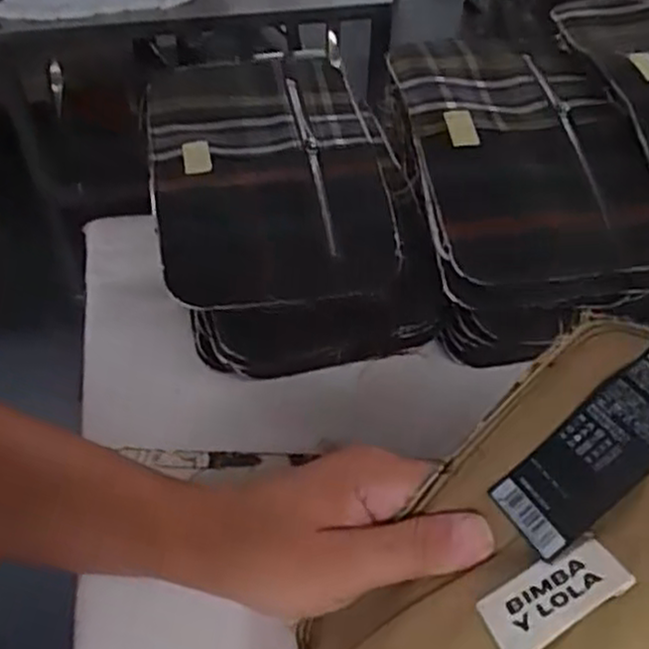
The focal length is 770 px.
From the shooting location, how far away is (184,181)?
43.7 cm

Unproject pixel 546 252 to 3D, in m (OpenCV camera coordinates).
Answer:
(0.116, -0.038, 0.403)

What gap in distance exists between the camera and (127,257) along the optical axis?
0.516m

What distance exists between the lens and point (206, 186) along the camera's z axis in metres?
0.434

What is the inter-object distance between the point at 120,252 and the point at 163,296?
5.4 centimetres

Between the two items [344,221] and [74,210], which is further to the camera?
[74,210]

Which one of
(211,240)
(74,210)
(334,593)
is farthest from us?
(74,210)

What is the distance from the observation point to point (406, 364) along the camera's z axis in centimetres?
45.9

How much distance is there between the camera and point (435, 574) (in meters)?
0.298

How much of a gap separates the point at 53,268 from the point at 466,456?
1.631 m

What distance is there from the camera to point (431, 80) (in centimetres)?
46.8

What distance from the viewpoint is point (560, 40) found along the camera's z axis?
0.516 metres

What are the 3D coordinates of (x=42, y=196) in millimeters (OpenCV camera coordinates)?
(-642, -290, 1730)

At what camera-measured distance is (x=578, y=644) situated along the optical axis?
240 millimetres

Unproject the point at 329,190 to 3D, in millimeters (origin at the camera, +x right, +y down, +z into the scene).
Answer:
(3, -78, 445)

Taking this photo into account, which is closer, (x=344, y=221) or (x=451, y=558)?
(x=451, y=558)

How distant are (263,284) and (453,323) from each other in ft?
0.372

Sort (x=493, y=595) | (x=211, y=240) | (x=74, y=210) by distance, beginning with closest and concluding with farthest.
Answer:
(x=493, y=595), (x=211, y=240), (x=74, y=210)

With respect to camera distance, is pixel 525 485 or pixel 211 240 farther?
pixel 211 240

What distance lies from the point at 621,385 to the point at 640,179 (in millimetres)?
199

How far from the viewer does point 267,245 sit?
417 millimetres

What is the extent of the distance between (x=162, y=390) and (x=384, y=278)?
0.149 m

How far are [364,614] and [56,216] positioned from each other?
5.262 feet
